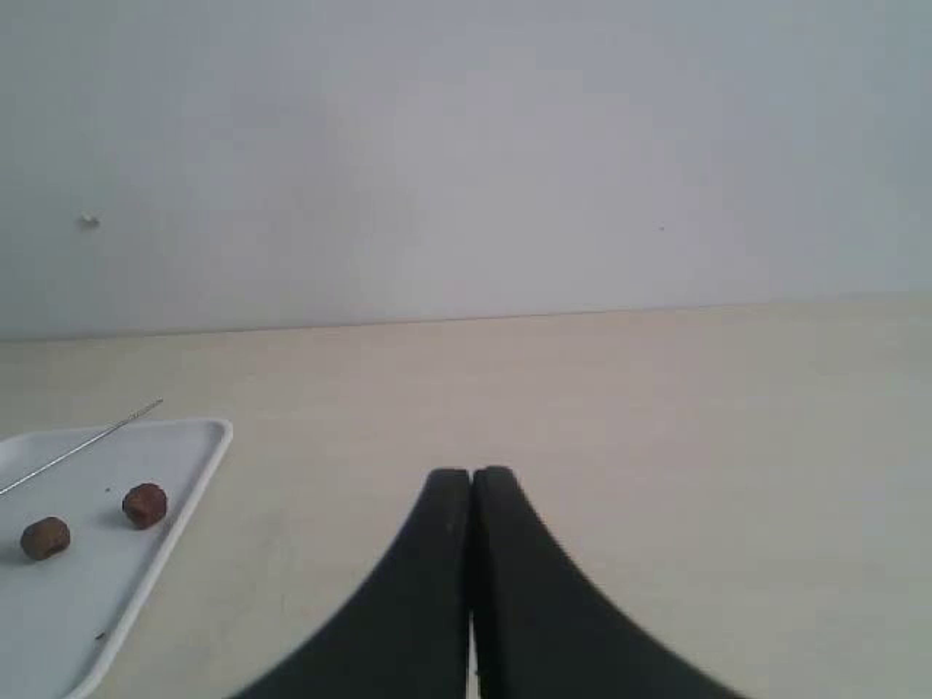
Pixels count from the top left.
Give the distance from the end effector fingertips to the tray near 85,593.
37.2 cm
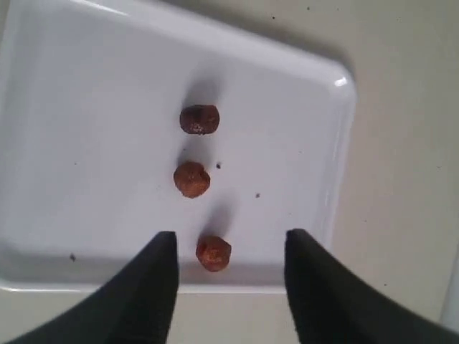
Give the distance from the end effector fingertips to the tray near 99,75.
16.5 cm
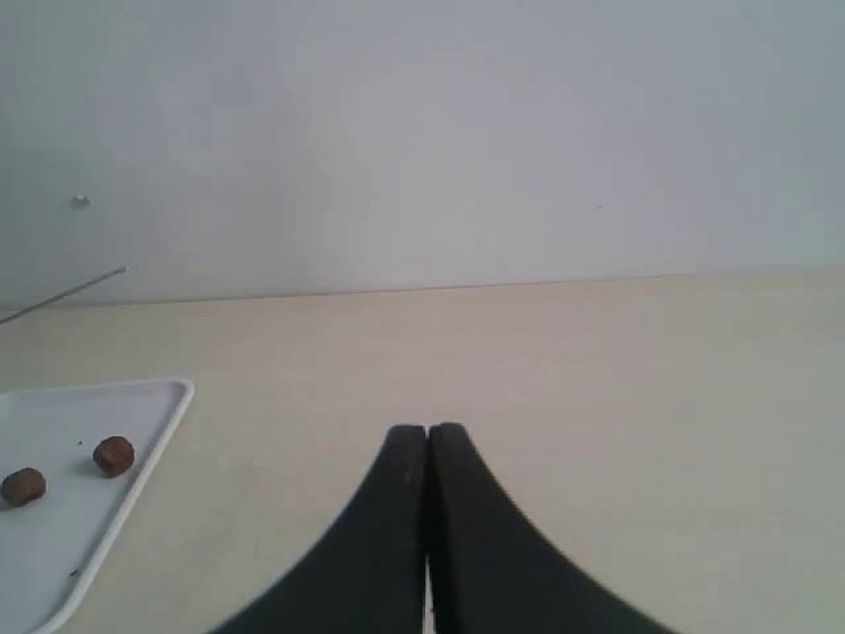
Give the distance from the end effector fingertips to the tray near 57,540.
37.8 cm
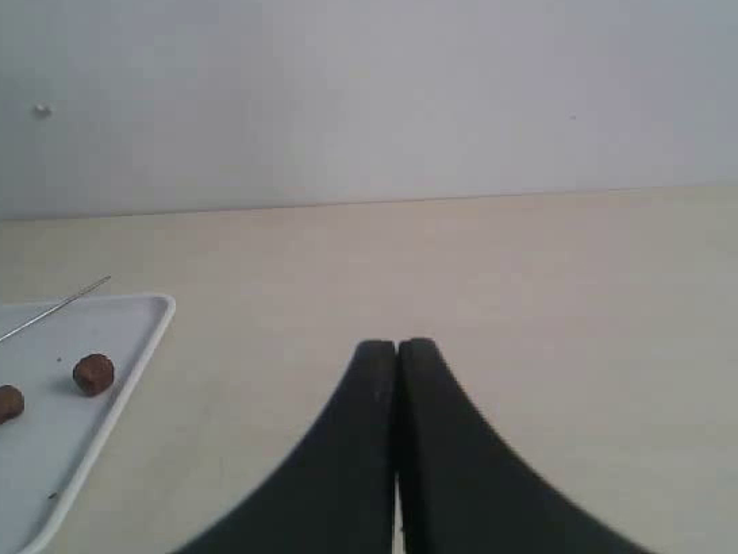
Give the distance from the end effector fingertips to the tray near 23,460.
37.4 cm
